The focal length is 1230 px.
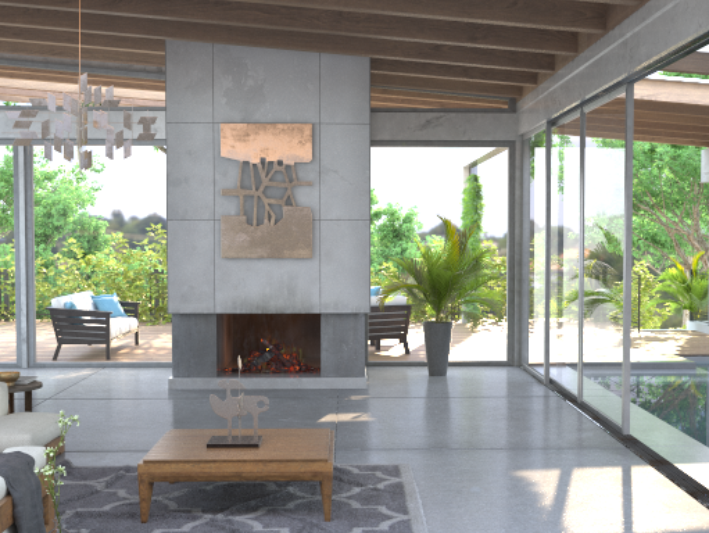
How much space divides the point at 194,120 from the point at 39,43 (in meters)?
2.66

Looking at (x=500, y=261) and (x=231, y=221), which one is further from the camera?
(x=500, y=261)

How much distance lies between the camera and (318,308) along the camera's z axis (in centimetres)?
1249

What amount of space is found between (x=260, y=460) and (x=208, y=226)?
6.05 meters

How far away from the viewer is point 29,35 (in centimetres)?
1287

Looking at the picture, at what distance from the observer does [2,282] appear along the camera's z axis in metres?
14.6

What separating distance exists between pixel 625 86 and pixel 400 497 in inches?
158

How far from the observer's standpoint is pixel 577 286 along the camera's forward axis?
1146 cm

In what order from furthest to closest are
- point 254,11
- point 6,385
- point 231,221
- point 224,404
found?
point 231,221
point 254,11
point 6,385
point 224,404

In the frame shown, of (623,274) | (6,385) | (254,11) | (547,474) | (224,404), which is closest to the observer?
(224,404)

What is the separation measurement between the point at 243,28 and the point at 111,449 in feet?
15.1

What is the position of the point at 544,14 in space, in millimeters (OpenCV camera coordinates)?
(1464, -1934, 9476)

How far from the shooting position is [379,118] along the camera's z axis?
14527 mm

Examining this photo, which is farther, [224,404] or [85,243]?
[85,243]

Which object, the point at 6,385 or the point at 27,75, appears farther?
the point at 27,75

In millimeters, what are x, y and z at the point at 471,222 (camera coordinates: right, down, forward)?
(1390, -519, 14628)

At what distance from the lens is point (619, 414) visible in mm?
9681

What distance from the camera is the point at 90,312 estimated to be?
14.6 metres

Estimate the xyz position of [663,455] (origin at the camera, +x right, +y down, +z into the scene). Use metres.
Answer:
(2.20, 1.35, 8.63)

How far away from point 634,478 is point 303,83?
6.05 metres

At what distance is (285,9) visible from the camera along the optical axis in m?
10.6

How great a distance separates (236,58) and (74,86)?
9.79ft

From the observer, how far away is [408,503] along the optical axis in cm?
710
